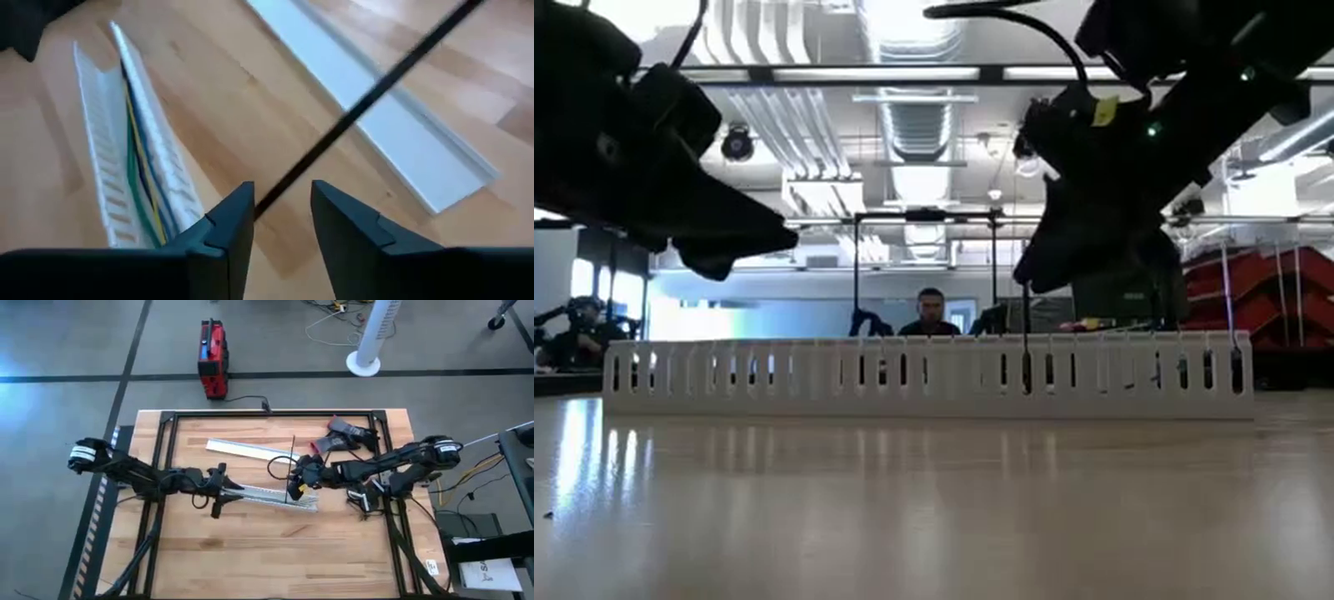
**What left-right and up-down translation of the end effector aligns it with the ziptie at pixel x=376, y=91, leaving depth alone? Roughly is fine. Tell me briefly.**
Roughly 8 cm to the right and 2 cm up.

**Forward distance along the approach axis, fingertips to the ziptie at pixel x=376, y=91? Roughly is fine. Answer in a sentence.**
It's 13 cm.

